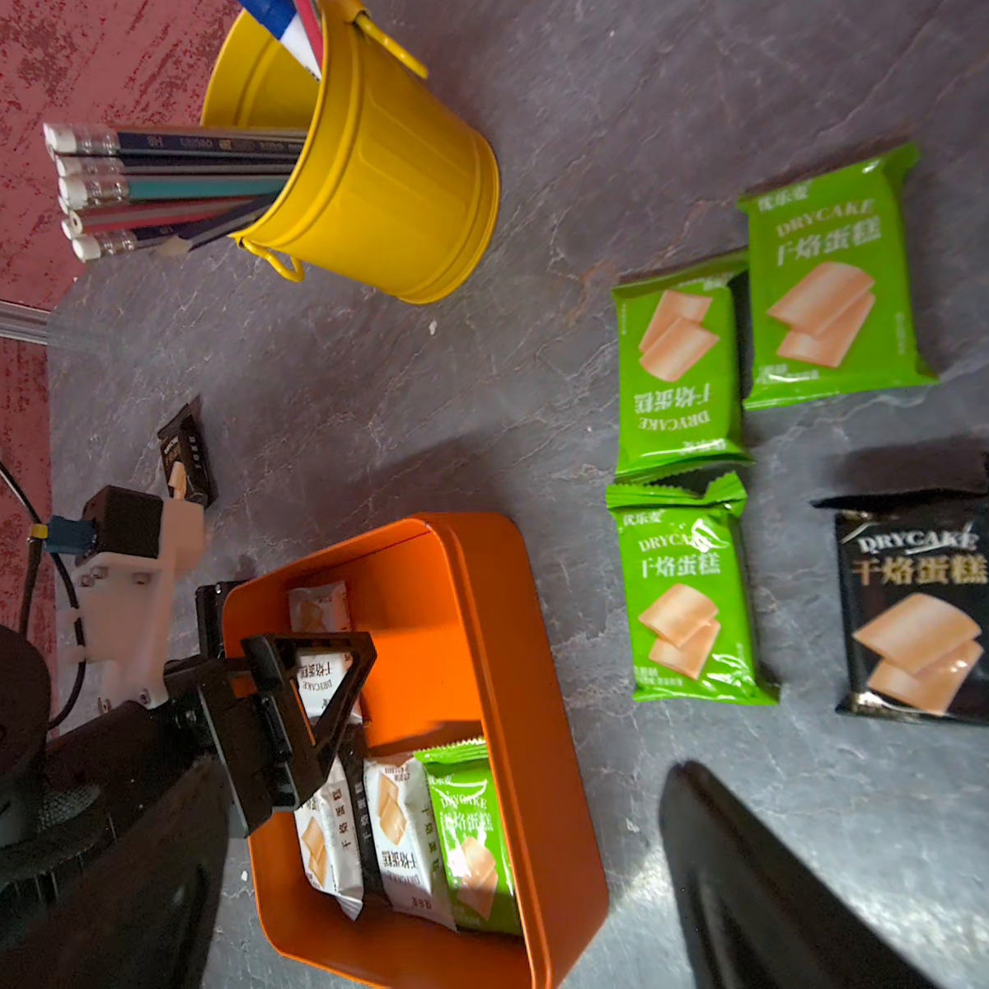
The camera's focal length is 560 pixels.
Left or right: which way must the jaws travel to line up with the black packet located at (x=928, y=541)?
Right
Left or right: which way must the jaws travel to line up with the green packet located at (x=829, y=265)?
Right
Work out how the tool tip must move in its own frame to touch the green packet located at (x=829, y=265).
0.129 m right / 0.066 m up / 0.134 m forward
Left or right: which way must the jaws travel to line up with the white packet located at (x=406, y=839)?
Left
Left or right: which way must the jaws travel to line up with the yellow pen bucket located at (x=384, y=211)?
Left
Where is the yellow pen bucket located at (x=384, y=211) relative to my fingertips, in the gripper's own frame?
0.026 m left / 0.079 m up / 0.206 m forward
